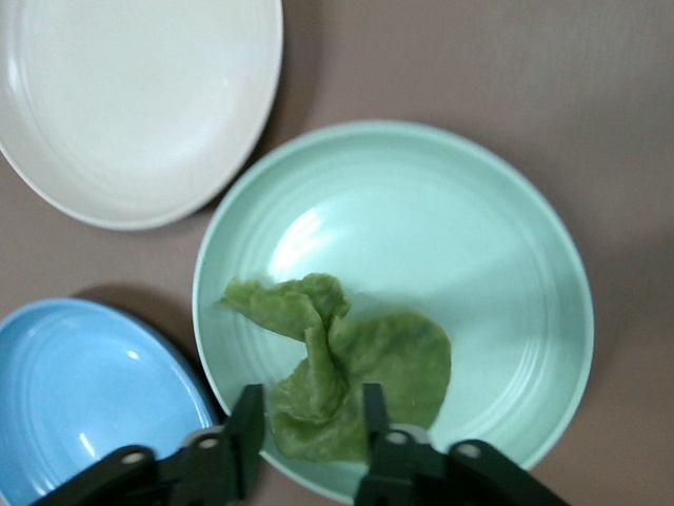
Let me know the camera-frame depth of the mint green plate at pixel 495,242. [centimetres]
19.5 centimetres

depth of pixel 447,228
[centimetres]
19.9 centimetres

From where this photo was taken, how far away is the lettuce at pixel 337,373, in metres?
0.207 metres

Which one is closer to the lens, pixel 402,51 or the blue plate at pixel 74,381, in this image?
pixel 402,51

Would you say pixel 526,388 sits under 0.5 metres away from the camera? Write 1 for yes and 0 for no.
1

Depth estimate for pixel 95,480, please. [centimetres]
9.8 centimetres

